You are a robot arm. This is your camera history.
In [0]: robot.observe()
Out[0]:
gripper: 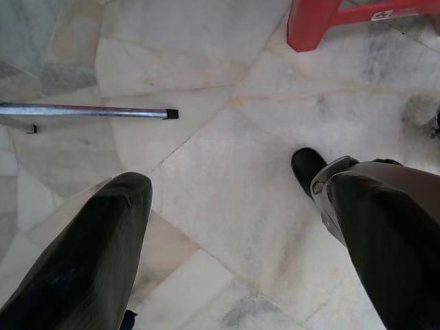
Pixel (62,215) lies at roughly 73.6 cm from the camera.
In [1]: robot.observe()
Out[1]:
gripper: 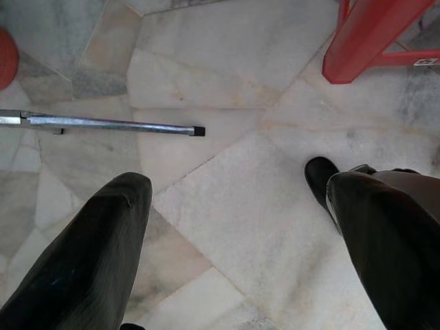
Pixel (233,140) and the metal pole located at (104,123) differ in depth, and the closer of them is the metal pole located at (104,123).
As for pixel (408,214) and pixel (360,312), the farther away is pixel (360,312).
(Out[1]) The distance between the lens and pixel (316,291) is 61.9 cm.
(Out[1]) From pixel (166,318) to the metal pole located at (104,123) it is 51.5 cm.
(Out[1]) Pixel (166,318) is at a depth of 70.5 cm.
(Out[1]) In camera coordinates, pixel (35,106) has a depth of 76.1 cm.
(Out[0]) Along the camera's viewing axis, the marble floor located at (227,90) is 62.6 cm out.
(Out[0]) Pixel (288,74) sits 60.1 cm from the camera.
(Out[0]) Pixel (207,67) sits 63.0 cm from the camera.
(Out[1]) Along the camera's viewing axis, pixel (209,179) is 65.7 cm out.
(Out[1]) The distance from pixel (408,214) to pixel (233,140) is 58.0 cm.
